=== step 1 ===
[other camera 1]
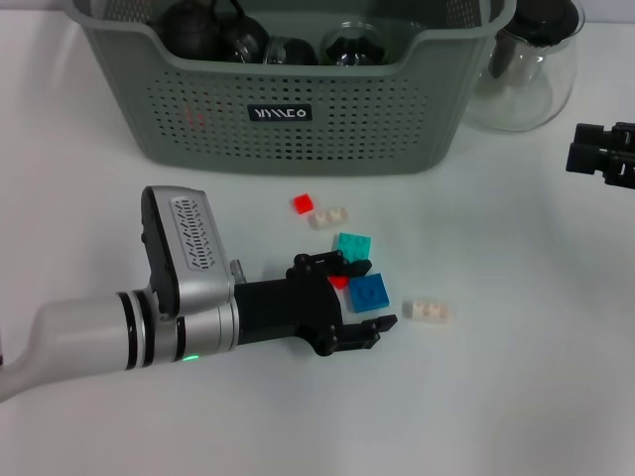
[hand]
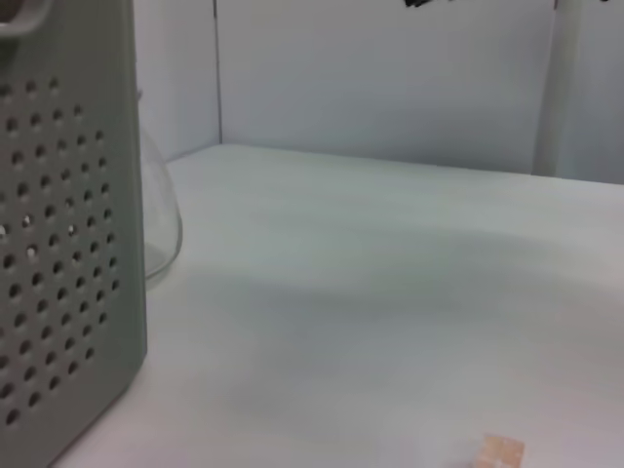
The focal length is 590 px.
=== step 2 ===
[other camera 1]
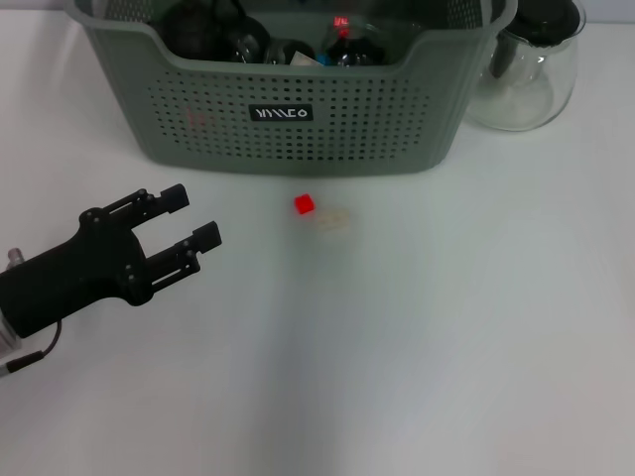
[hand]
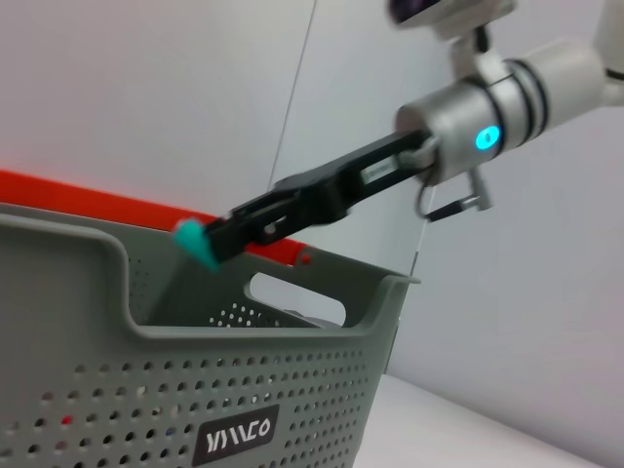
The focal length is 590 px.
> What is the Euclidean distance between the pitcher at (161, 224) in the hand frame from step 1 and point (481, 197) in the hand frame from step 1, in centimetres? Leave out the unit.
31.9
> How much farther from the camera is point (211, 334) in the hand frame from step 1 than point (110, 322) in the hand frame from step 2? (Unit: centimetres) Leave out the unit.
9.3
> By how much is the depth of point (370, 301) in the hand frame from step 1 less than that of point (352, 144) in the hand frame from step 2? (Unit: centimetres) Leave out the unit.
39.3
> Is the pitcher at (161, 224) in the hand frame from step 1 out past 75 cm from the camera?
Nope.
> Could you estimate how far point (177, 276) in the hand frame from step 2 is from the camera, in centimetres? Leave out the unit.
56.1
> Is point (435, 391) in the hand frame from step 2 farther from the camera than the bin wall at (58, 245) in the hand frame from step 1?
Yep.
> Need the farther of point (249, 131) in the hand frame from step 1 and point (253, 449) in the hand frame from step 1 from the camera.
point (249, 131) in the hand frame from step 1
